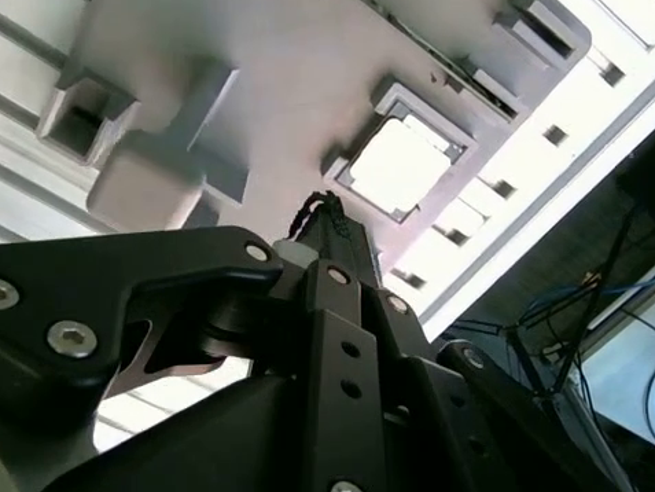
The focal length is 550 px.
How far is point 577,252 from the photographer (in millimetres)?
1337

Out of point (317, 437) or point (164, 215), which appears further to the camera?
point (164, 215)

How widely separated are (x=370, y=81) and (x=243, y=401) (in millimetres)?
234

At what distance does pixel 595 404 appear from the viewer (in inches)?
54.84

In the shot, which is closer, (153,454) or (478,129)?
(153,454)

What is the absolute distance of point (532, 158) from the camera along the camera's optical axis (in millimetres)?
318

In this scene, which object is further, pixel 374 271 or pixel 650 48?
pixel 650 48

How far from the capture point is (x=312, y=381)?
8.3 centimetres

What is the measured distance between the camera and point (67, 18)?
269 mm

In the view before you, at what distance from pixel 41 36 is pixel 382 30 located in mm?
172

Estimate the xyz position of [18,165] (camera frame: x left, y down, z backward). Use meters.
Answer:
(0.179, -0.047, -0.306)

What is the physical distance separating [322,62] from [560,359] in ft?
4.28

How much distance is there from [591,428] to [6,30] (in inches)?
50.28

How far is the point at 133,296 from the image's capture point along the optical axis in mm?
89

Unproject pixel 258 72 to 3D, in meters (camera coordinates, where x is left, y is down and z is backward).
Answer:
(0.035, -0.089, -0.281)

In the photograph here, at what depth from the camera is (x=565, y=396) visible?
111.5cm

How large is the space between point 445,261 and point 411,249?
25 millimetres

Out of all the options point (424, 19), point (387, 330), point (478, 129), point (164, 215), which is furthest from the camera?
point (478, 129)

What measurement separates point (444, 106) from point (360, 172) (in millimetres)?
55

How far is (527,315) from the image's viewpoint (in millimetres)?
1308

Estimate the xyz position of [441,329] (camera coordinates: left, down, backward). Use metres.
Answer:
(-0.077, 0.057, -0.375)

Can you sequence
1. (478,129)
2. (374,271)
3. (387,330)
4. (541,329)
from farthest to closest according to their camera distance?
(541,329)
(478,129)
(374,271)
(387,330)

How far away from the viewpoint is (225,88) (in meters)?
0.26
